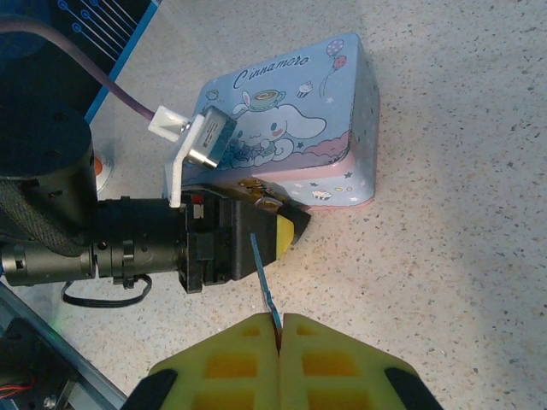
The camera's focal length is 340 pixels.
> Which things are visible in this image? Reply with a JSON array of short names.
["decorated blue and pink box", "black robotic arm", "small module with a cable", "yellow gripper fingers", "thin blue strip", "black strap loop", "speckled surface"]
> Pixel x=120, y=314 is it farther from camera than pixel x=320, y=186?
Yes.
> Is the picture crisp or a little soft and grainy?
A little soft and grainy
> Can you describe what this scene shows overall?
A pale speckled surface is seen from a robot's viewpoint, with yellow gripper fingers at the bottom edge holding a thin blue strip. A black robotic arm with a small camera-like module attached reaches in from the left. Beside it lies a light blue and pink box decorated with a cartoon character.
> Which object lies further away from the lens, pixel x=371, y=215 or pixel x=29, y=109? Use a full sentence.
Of the pair pixel x=371, y=215 and pixel x=29, y=109, the one farther out is pixel x=371, y=215.
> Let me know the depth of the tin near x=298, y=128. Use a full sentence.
The camera depth at the tin near x=298, y=128 is 258 millimetres.
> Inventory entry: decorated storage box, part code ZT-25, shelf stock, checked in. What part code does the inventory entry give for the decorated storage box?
The part code given is ZT-25.
